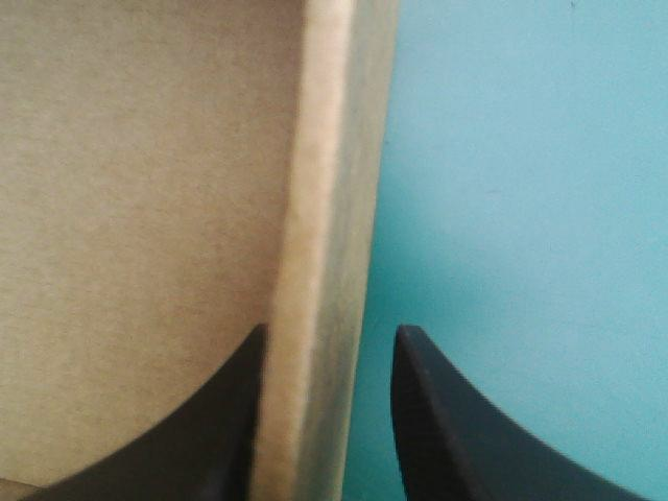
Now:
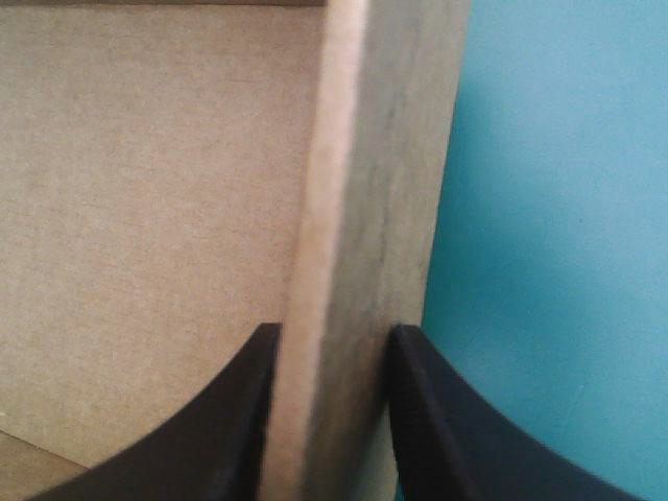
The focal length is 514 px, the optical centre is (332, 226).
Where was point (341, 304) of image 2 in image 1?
moved
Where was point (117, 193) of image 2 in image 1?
out of view
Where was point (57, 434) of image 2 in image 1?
out of view
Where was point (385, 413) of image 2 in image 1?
moved
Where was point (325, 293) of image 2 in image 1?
moved
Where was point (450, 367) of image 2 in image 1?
on the gripper
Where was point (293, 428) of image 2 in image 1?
moved
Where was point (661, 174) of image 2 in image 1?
[450, 109]
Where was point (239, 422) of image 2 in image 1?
on the gripper
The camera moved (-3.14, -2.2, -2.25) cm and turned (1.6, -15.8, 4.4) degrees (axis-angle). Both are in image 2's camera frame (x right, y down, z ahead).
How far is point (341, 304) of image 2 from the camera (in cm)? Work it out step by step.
Match in image 1: it moved, so can't triangulate
Depth by eye ~ 7.9 cm
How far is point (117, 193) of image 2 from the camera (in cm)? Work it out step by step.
Match in image 1: out of view, so can't triangulate
Depth by eye ~ 17.6 cm
